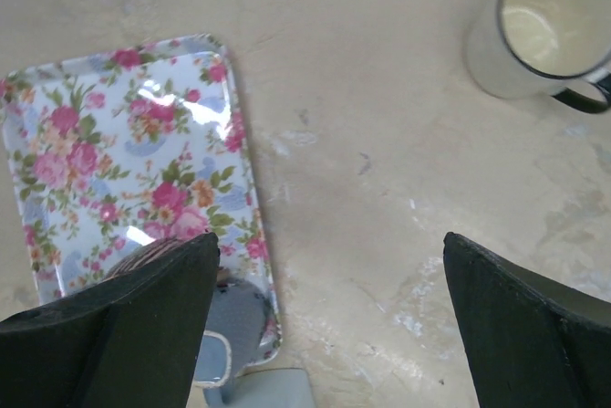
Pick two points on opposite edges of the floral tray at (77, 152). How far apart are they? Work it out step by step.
True span ≈ 21.2 cm
Opposite edges: (25, 238), (255, 193)
Span in pixels = √((255 − 25)² + (238 − 193)²) = 234 px
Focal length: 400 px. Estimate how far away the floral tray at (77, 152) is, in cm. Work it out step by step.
Distance from the camera = focal length × true span / span in pixels = 400 × 21.2 / 234 = 36.2 cm
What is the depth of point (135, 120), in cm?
35.8
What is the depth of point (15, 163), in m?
0.350
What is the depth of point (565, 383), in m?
0.072
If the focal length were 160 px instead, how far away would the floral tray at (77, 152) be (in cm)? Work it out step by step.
Distance from the camera = focal length × true span / span in pixels = 160 × 21.2 / 234 = 14.5 cm
